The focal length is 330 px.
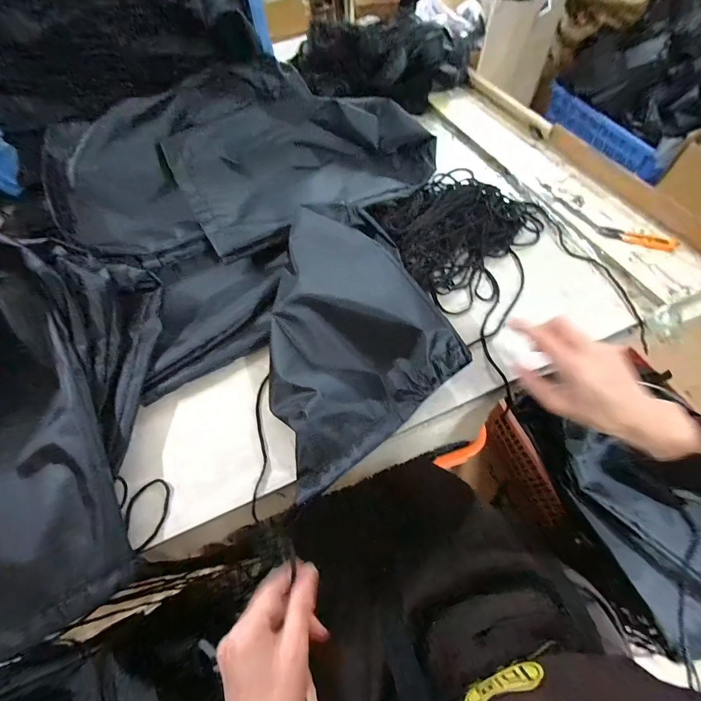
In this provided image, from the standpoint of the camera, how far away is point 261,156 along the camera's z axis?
0.580 metres

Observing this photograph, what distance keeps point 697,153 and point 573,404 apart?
4.073ft

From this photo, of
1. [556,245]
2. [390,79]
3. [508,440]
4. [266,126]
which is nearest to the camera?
[556,245]

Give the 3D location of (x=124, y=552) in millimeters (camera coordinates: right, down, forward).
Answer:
(-234, 209, 338)

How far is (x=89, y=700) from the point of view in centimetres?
51.1

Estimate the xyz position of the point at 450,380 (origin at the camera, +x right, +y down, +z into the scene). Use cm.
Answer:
(12.7, 3.8, 41.7)

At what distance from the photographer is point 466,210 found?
526 millimetres

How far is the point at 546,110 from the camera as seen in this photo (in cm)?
144.4

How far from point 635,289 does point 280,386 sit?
500 millimetres

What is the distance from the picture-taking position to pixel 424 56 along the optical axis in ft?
2.248

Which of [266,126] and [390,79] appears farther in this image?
[390,79]

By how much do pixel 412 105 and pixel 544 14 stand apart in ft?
3.140

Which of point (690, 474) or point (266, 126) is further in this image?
point (266, 126)

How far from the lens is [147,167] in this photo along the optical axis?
529 mm

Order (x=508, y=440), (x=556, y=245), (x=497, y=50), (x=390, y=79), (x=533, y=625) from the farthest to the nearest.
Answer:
(x=497, y=50) → (x=508, y=440) → (x=390, y=79) → (x=556, y=245) → (x=533, y=625)

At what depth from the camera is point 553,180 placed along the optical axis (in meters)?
0.558

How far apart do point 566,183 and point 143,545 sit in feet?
2.587

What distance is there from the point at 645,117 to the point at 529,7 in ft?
1.882

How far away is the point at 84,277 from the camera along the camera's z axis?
0.421 m

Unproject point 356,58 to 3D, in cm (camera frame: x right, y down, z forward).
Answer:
(1.3, -62.5, 69.9)

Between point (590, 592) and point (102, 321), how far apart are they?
719 mm

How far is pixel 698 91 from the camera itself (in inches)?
41.74

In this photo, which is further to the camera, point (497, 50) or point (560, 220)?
point (497, 50)
